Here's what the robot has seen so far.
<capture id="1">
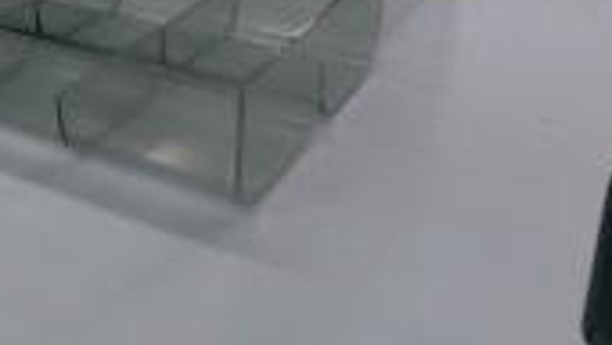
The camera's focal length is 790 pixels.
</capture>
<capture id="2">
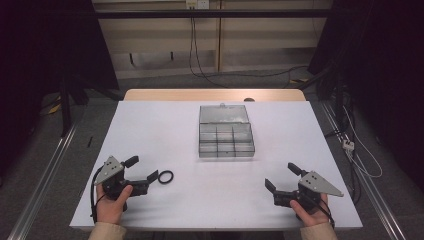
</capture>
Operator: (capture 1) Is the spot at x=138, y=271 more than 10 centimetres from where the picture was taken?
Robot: Yes.
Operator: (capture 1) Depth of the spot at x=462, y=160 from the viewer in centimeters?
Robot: ~26.1 centimetres.
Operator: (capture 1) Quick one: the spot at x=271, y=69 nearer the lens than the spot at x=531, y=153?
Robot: Yes.
